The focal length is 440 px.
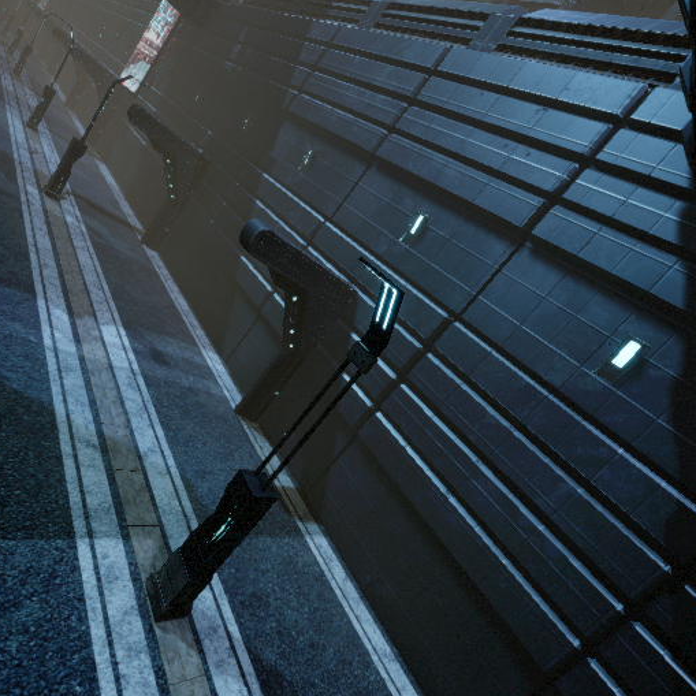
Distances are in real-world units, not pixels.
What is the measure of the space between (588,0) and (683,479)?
27.8m

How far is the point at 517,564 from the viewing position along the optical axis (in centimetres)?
786

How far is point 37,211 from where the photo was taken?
15.3m

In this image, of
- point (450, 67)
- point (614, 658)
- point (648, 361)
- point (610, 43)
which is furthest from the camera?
point (450, 67)

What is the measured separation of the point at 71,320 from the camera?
10963 mm

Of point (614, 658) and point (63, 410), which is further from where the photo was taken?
point (63, 410)

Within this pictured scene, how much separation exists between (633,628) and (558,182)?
8.42m

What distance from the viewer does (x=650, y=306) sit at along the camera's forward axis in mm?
8134

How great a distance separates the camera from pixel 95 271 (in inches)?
564

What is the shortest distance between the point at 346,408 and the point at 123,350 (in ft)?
19.9

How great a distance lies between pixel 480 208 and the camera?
1073 centimetres

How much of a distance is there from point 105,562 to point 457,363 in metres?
7.50

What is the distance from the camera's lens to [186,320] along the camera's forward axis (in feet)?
52.9

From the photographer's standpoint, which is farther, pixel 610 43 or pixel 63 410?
pixel 610 43

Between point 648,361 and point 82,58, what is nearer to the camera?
point 648,361

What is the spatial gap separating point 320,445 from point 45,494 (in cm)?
645

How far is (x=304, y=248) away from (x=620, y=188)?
341 inches

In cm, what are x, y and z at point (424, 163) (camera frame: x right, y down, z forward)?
(205, -498, 1224)

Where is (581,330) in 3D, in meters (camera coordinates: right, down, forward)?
(4.53, -0.32, 8.68)

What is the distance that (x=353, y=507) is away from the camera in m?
10.4

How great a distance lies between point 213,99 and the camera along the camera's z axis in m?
22.5

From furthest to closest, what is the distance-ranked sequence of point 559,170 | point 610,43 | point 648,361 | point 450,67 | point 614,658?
point 450,67 → point 610,43 → point 559,170 → point 648,361 → point 614,658

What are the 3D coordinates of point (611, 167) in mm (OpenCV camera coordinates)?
(5314, -3621, 9221)
